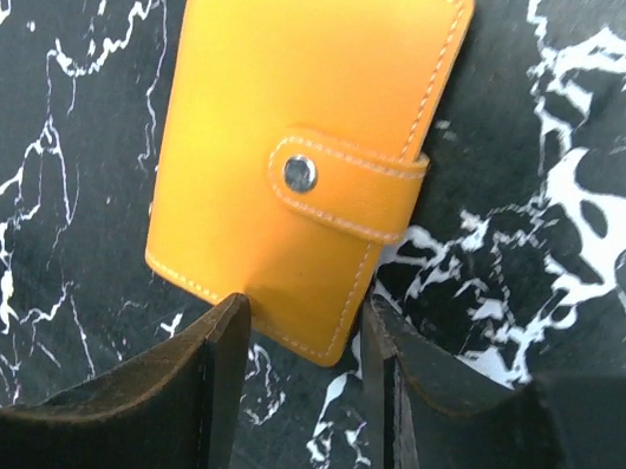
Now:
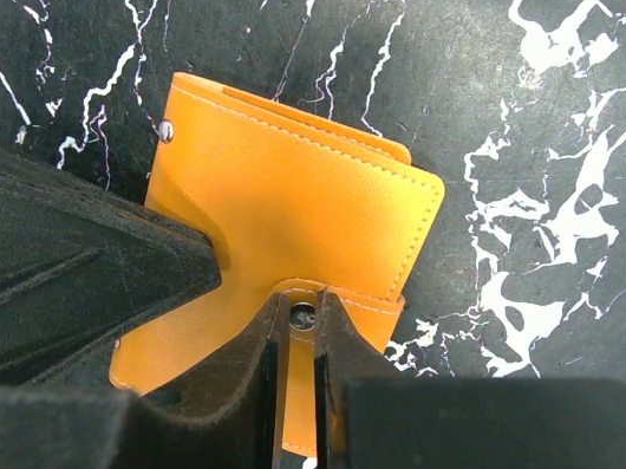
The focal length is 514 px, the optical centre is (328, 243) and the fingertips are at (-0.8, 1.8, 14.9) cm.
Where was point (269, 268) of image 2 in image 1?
[269, 113]
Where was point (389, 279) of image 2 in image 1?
[404, 128]
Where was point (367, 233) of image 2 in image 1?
[378, 65]
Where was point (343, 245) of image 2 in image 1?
[349, 82]
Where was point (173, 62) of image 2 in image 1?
out of view
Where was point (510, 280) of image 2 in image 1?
[589, 162]
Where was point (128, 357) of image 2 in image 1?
[158, 232]
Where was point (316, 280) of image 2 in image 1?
[317, 127]
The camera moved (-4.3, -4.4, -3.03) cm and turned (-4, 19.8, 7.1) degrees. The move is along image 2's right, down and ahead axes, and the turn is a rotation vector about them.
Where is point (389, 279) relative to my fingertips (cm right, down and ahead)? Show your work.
In image 1: (404, 128)
Lens distortion: small
With the camera's turn undone = (404, 128) rotated by (4, -19.8, -7.1) degrees = (207, 90)
Disparity in y = 90 - 279 = -189 px
Pixels from centre = 90 - 243 = -153 px
Depth = (focal length * move down - pixels from centre * move ahead) / disparity = (514 * (-4.4) - (-153) * (-3.03)) / (-189) = (-2261.6 - 463.59) / (-189) = -2725.19 / (-189) = 14.4 cm
Right of the camera = (x - centre x) * depth / focal length = (389 - 328) * 14.4 / 514 = 1.7 cm
Down from the camera = (y - centre y) * depth / focal length = (279 - 243) * 14.4 / 514 = 1.0 cm
From the fingertips = (right, down, depth) - fingertips = (1.7, 1.0, 14.4) - (-0.8, 1.8, 14.9) = (2.5, -0.8, -0.5) cm
Between the fingers? maybe
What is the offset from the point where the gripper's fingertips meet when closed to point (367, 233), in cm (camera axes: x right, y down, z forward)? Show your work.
In image 1: (378, 65)
Lens distortion: small
With the camera's turn undone = (378, 65) rotated by (4, -19.8, -7.1) degrees = (170, 23)
Disparity in y = 23 - 233 = -210 px
Pixels from centre = 23 - 243 = -220 px
Depth = (focal length * move down - pixels from centre * move ahead) / disparity = (514 * (-4.4) - (-220) * (-3.03)) / (-210) = (-2261.6 - 666.6) / (-210) = -2928.2 / (-210) = 13.9 cm
Right of the camera = (x - centre x) * depth / focal length = (367 - 328) * 13.9 / 514 = 1.1 cm
Down from the camera = (y - centre y) * depth / focal length = (233 - 243) * 13.9 / 514 = -0.3 cm
From the fingertips = (right, down, depth) - fingertips = (1.1, -0.3, 13.9) - (-0.8, 1.8, 14.9) = (1.9, -2.1, -1.0) cm
Between the fingers? no
